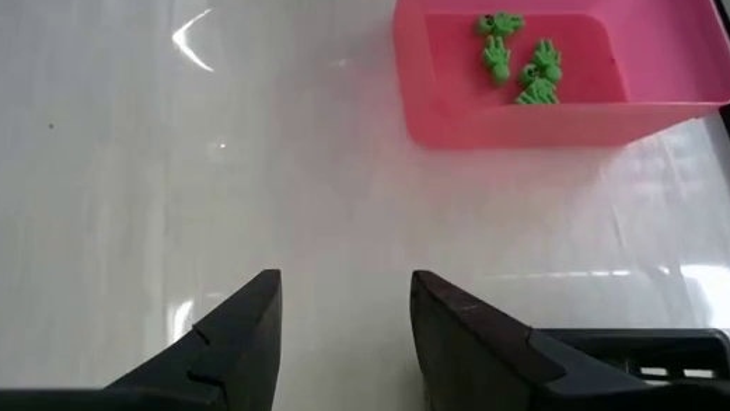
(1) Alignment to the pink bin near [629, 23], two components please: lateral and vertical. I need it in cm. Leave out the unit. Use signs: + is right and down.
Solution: (21.4, -7.5)
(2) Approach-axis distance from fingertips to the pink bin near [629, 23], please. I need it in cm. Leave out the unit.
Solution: 25.7
